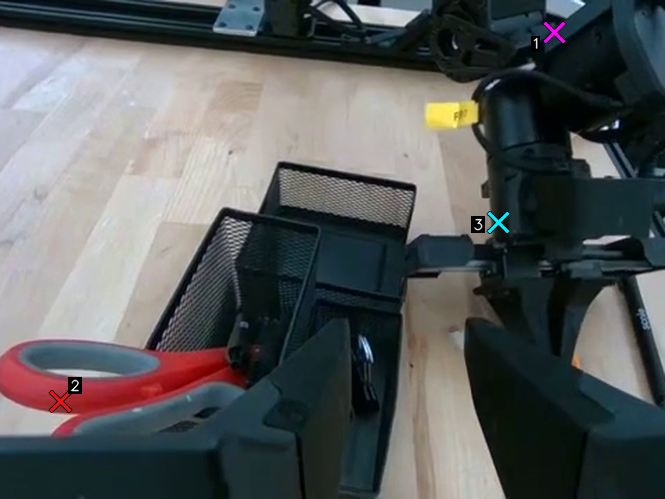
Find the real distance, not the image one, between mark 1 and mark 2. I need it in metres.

Approximately 0.299 m

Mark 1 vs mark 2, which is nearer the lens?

Mark 2

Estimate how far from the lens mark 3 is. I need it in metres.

Approximately 0.267 m

